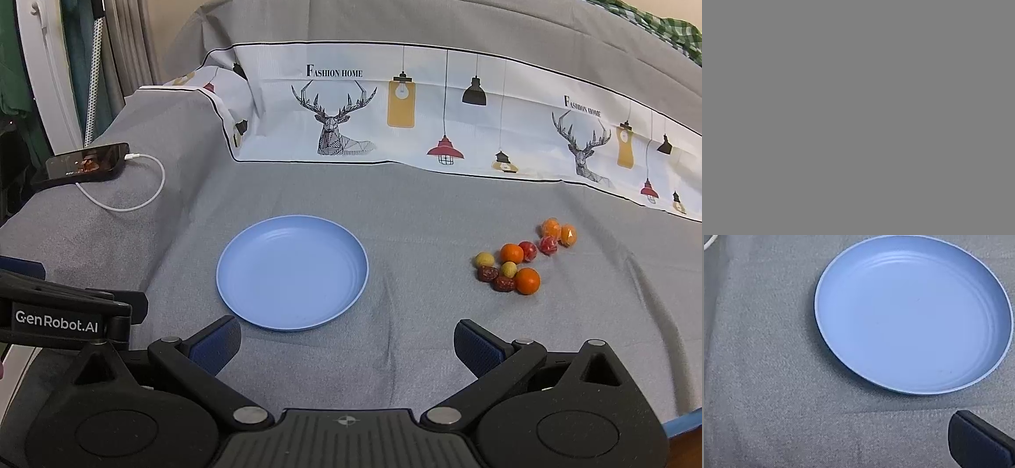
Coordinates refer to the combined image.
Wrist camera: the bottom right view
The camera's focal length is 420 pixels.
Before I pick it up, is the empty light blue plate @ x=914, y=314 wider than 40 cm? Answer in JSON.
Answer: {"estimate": false}
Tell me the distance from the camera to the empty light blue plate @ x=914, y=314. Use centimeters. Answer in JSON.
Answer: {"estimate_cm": 41.2}
